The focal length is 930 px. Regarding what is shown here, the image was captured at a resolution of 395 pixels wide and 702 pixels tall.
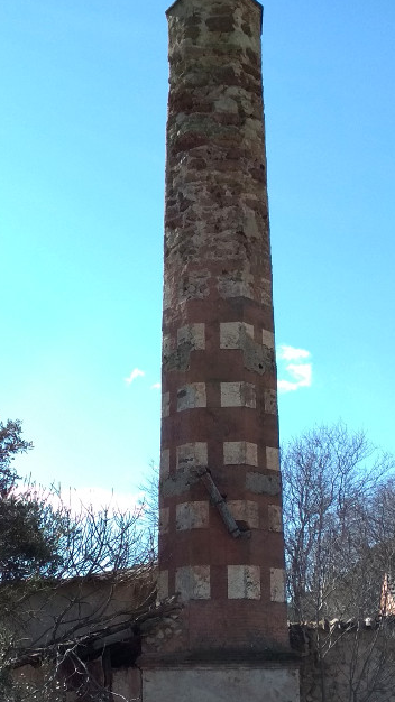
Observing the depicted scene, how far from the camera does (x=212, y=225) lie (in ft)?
38.0

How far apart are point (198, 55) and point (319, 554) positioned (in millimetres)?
14544

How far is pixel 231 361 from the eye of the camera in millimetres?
10937

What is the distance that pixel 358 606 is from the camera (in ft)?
45.9

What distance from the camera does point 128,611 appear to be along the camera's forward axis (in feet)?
35.3

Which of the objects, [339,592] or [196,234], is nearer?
[196,234]

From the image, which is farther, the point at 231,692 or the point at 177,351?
the point at 177,351

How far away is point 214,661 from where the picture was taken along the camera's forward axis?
9520mm

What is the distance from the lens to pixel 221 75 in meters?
12.3

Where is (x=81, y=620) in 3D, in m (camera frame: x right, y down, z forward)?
(-1.41, 3.28, 11.22)

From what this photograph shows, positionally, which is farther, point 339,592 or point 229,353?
point 339,592

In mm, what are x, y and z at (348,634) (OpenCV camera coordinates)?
(1745, 3275, 10573)

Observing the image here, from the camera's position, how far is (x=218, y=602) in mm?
9918

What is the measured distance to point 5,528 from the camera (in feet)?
34.9

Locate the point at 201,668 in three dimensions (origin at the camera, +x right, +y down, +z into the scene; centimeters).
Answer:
(4, 332, 957)

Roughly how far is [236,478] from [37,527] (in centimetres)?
248

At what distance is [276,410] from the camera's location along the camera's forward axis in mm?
11044

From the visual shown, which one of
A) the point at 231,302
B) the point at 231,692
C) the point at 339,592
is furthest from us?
the point at 339,592

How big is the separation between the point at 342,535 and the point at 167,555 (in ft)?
53.6

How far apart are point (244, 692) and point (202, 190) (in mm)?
6019

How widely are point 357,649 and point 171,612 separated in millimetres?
2188

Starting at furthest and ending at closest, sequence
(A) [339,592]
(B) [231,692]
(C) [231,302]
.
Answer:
(A) [339,592], (C) [231,302], (B) [231,692]

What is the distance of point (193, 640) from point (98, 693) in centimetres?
114
